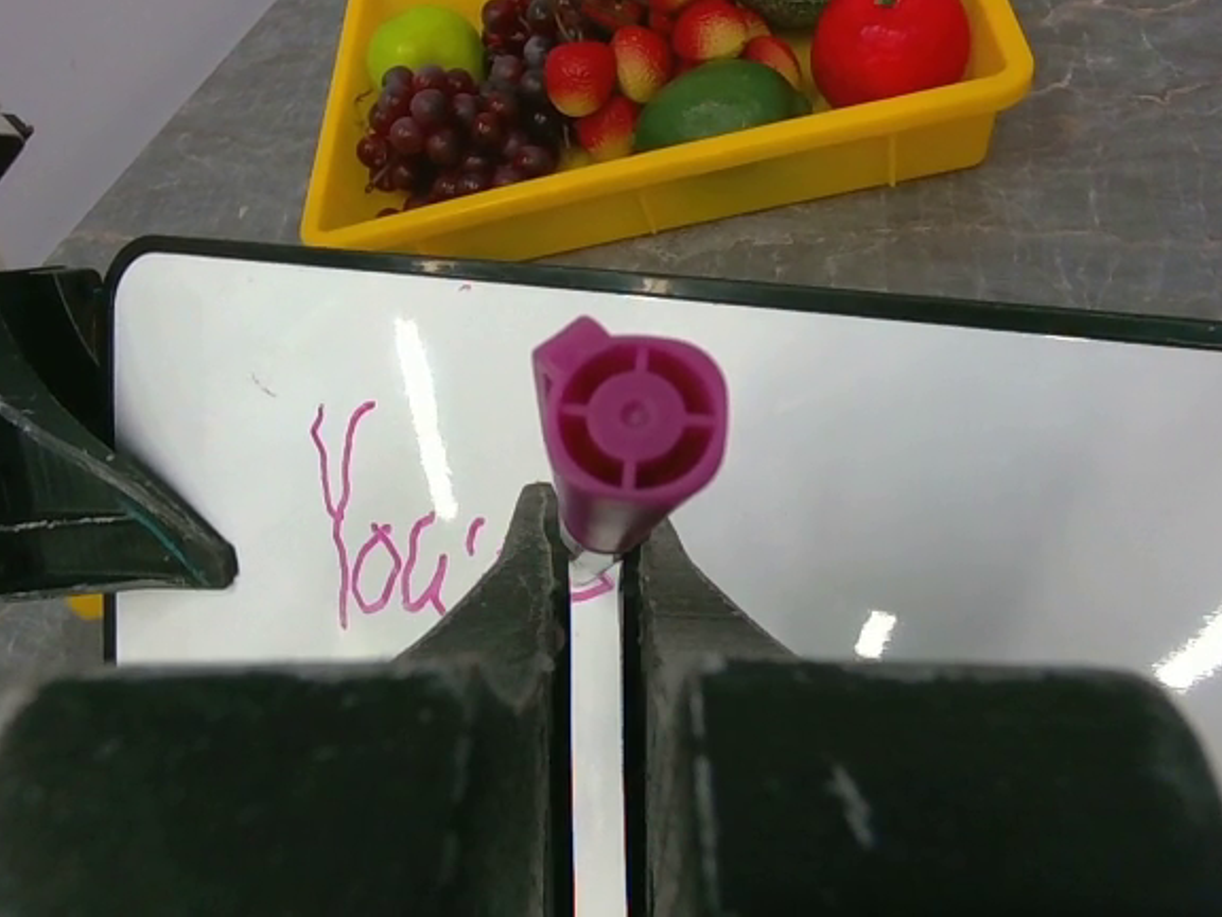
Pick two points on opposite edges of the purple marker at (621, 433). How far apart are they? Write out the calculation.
True size ≈ 1.4 cm
Opposite edges: (545, 443), (726, 420)
Size in pixels = √((726 − 545)² + (443 − 420)²) = 182 px
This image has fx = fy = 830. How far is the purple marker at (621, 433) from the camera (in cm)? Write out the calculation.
Distance = focal length × true size ÷ size in pixels = 830 × 1.4 ÷ 182 = 6.4 cm
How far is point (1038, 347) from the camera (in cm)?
16.6
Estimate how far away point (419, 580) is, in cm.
23.7
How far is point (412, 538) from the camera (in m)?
0.24
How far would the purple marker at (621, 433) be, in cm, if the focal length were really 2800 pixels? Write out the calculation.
Distance = focal length × true size ÷ size in pixels = 2800 × 1.4 ÷ 182 = 21.5 cm
